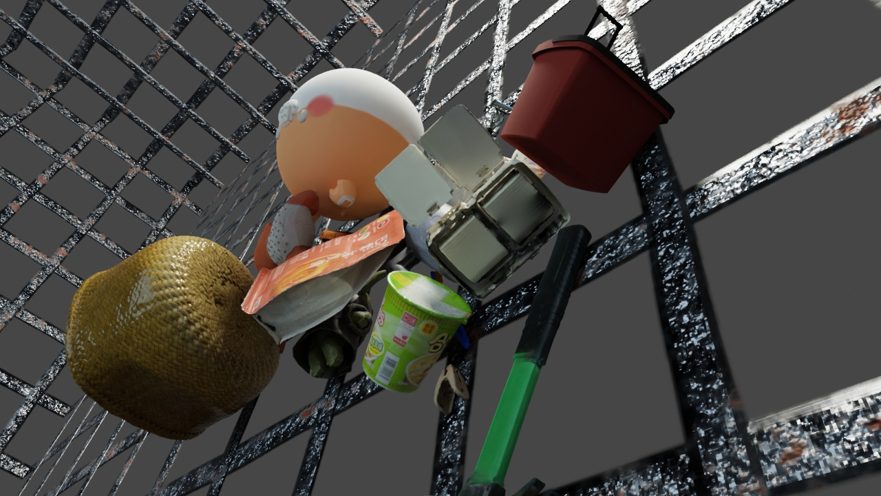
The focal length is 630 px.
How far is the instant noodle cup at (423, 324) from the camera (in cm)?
68.8
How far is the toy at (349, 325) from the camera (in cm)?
87.7
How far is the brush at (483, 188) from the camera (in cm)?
84.2
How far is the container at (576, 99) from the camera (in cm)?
68.8
